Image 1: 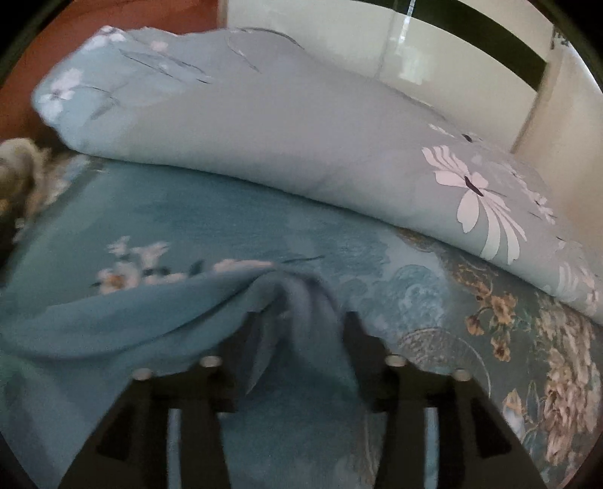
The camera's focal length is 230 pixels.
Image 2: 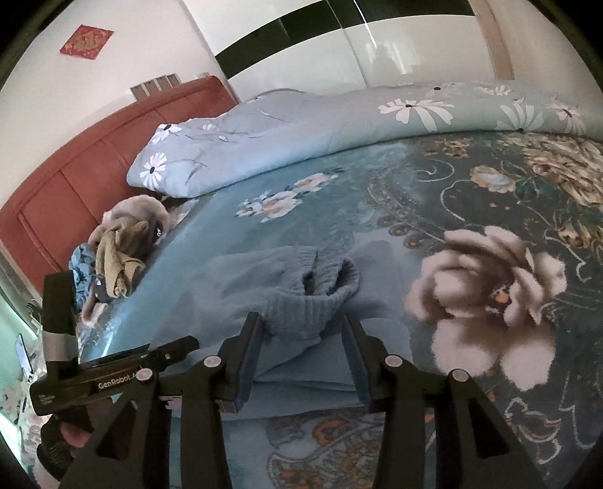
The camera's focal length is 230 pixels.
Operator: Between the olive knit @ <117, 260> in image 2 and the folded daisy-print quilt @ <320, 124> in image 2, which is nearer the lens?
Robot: the olive knit
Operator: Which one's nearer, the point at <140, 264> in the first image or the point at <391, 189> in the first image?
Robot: the point at <140, 264> in the first image
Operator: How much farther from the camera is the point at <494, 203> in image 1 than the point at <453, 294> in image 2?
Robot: 4.8 inches
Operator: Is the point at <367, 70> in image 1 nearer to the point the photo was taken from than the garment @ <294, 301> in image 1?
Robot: no
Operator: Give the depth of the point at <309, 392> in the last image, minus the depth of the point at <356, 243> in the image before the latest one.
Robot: -4.8 inches
